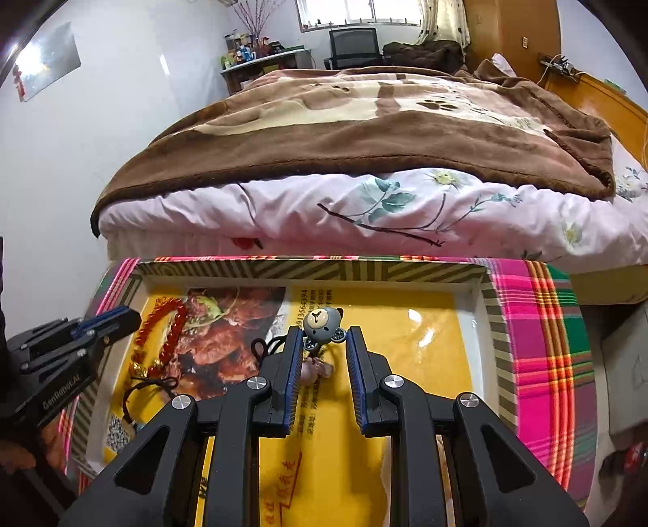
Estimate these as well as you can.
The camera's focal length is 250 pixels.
Question: Say which is more distant from the camera: the tray near (307, 269) or the grey bear charm near (321, 322).
Answer: tray

Question: Depth of point (143, 230) from the viewer (cm)? Number only.
Answer: 46

Question: How do point (488, 208) and point (221, 292) compare, which is closer to the camera?
Answer: point (221, 292)

Question: Camera distance of point (305, 411) (cm)? Number only.
Answer: 14

Question: From the camera, how far is point (294, 161) (cm)? Number only.
Answer: 42

Question: How far does the grey bear charm near (321, 322) sit from the tray near (307, 269) (cm)? Number only.
Answer: 7

